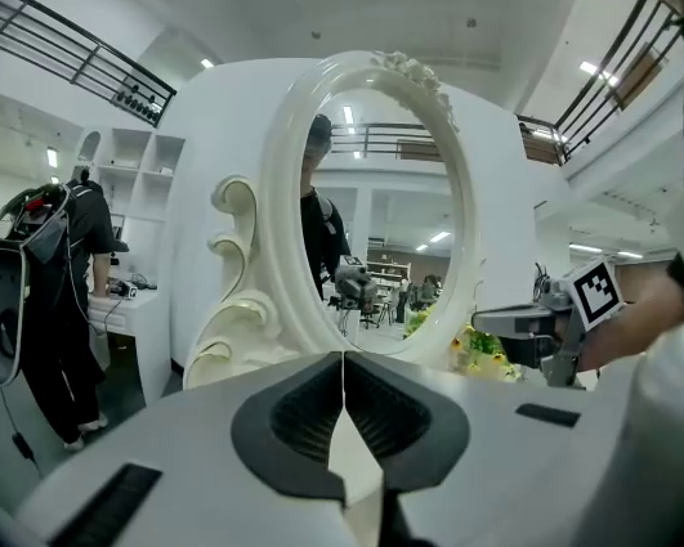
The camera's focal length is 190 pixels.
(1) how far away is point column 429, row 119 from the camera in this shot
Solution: 39.7 cm
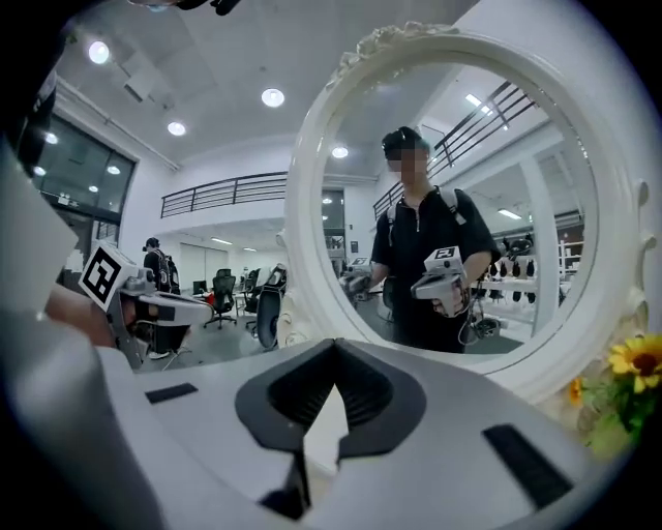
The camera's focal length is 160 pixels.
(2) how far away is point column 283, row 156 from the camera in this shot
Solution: 368.2 cm
